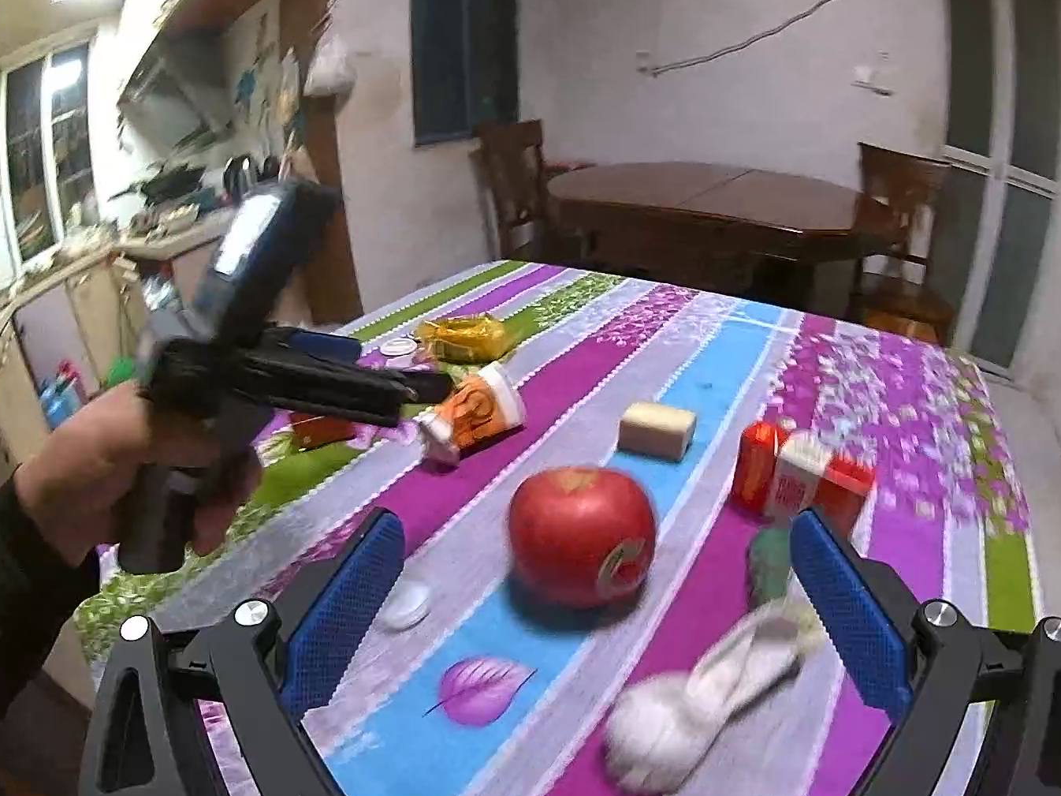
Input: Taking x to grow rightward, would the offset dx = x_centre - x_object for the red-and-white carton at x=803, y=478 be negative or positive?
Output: negative
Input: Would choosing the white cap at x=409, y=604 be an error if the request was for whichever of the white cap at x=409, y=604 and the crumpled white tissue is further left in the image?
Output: no
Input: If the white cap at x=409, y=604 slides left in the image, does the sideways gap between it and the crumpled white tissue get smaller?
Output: no
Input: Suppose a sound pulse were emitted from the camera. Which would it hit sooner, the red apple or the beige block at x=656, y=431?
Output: the red apple
